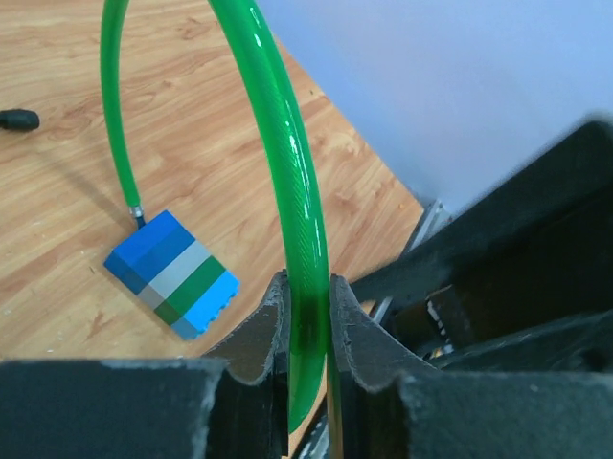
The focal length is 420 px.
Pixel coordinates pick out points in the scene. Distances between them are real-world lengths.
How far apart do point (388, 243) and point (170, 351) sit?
35.8 centimetres

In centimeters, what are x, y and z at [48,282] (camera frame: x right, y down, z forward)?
(-20.0, 4.1, 32.2)

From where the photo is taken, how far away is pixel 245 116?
0.546 m

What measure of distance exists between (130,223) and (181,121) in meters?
0.151

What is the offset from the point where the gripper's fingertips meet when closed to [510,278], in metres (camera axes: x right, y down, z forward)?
(0.079, 0.001, 0.012)

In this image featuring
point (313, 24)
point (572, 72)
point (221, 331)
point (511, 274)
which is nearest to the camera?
point (511, 274)

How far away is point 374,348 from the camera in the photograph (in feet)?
0.270

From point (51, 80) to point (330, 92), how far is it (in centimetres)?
45.6

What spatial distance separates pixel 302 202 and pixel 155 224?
278 millimetres

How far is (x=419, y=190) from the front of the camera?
2.513ft

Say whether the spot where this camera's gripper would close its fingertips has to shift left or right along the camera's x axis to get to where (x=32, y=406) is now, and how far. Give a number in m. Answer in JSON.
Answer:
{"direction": "left", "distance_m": 0.024}

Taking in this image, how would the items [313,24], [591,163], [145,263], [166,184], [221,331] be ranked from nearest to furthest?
[591,163], [145,263], [221,331], [166,184], [313,24]

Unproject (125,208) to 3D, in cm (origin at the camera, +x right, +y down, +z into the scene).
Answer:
(-16.7, -1.9, 38.8)

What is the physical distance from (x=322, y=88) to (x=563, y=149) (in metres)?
0.647

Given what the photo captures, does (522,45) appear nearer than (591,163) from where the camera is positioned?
No

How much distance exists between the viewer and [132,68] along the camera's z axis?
0.468m

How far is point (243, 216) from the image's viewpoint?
1.539 ft

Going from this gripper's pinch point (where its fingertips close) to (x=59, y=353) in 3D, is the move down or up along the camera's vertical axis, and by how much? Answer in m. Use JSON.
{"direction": "down", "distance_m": 0.073}

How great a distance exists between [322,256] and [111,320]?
27.8cm

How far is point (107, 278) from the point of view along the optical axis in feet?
1.150

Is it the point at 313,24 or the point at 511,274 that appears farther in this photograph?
the point at 313,24

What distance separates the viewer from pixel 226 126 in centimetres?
51.6

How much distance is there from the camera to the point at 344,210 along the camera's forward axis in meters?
0.583

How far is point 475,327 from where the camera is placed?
0.175 meters

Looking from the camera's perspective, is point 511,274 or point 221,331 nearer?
point 511,274

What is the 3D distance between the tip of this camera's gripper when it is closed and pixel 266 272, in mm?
308

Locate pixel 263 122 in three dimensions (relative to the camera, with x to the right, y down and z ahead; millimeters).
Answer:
(-12, -29, 114)
